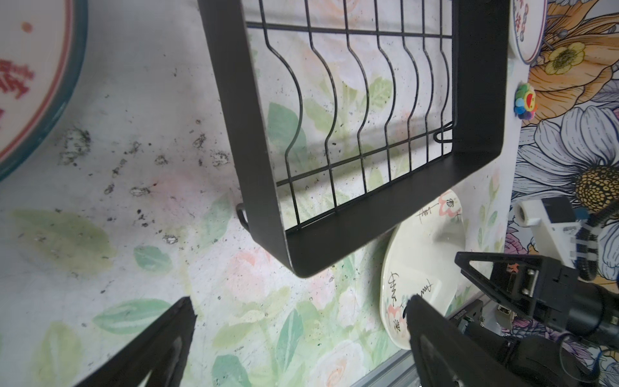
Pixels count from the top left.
Query: Estimate the distance between the camera and the spot at (403, 77). A rough figure will do.
Result: about 235 mm
Query: need distance the spot at (104, 21) to the spot at (138, 209)
A rough figure will do.
Result: about 92 mm
Query: How far is the spot at (403, 77) to the spot at (212, 317)? A rough figure will do.
Result: about 275 mm
